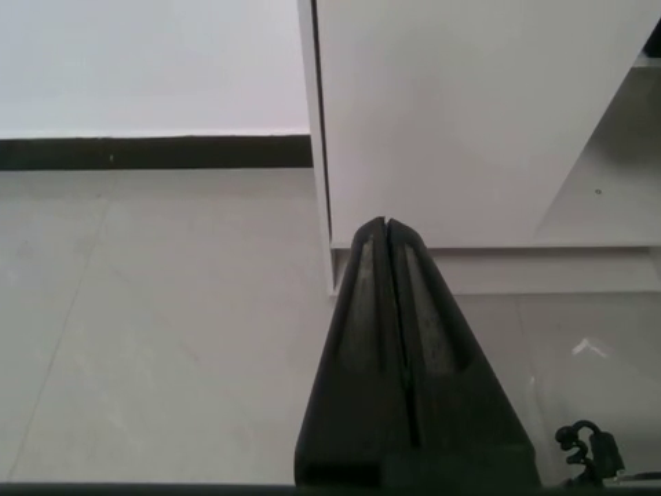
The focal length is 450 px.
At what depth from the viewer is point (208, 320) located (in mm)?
587

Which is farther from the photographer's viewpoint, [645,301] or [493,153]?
[645,301]

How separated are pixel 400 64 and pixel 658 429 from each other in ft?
1.677

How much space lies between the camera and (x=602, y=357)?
1.794ft

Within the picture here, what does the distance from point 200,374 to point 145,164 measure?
0.353 m

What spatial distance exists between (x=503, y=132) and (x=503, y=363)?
0.312 meters

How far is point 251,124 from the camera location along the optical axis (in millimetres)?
660

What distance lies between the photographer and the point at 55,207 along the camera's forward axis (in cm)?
69.2

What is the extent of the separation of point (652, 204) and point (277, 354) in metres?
0.475

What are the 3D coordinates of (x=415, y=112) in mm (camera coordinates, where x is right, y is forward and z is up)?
(64, 340, 102)

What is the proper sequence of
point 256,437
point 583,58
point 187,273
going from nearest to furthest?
point 583,58 < point 256,437 < point 187,273

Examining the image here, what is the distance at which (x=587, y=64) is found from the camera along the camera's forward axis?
30.5cm

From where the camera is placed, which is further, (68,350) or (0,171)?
(0,171)

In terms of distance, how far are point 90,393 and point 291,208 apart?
13.84 inches

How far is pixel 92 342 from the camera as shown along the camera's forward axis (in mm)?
575

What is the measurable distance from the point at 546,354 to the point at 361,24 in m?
0.458

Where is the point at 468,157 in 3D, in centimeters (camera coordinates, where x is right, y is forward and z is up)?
(11.8, 38.0, 7.7)

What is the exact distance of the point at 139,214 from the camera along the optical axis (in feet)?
2.234

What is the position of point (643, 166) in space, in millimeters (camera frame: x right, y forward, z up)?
(378, 527, 99)

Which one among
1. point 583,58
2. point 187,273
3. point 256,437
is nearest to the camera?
point 583,58

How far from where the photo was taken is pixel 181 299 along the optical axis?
60.4cm

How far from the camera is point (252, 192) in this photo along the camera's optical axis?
0.698 m

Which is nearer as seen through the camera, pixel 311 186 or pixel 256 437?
pixel 256 437
